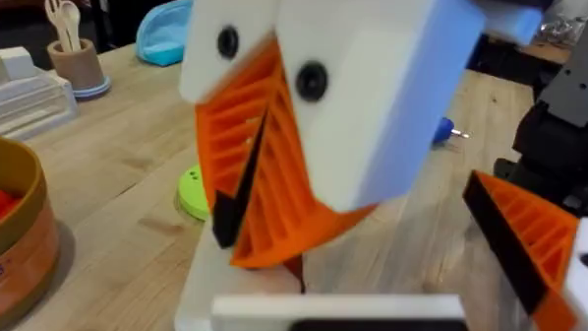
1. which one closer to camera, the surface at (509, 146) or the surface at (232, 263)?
the surface at (232, 263)
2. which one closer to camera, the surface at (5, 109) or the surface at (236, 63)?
the surface at (236, 63)
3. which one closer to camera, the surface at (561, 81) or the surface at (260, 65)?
the surface at (260, 65)
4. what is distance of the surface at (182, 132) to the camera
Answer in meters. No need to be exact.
0.50 meters
